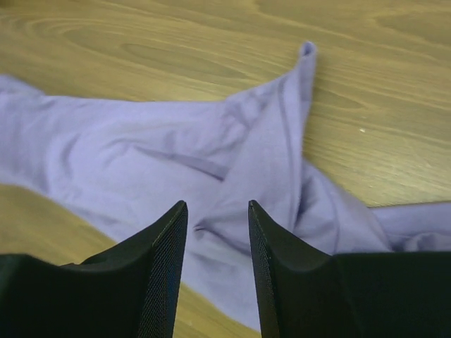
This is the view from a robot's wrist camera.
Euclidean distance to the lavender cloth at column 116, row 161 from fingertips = 6.7 inches
